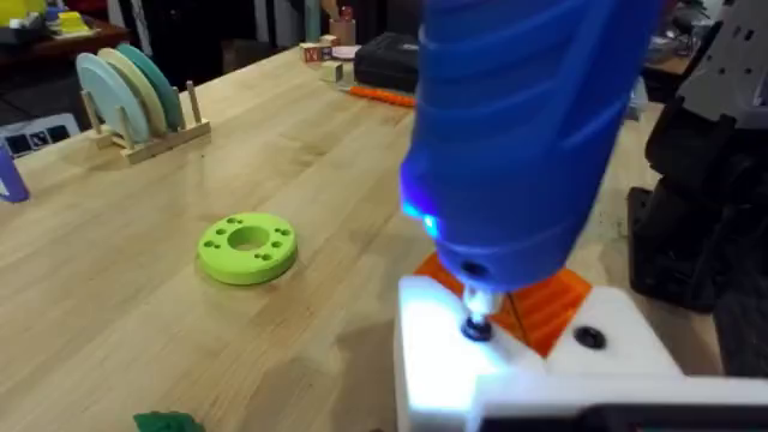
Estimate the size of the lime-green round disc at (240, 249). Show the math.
Physical size: about 8.8 cm
Edge pixels: (197, 249), (297, 249)
Apparent size = 297 - 197 = 100 px
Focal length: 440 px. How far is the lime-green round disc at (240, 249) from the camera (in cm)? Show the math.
Depth = focal length * physical size / apparent size = 440 * 8.8 / 100 = 38.7 cm
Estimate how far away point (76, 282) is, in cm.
38.0
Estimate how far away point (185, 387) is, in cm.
30.6
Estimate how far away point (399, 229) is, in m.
0.469
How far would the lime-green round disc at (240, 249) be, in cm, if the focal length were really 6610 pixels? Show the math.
Depth = focal length * physical size / apparent size = 6610 * 8.8 / 100 = 581.7 cm
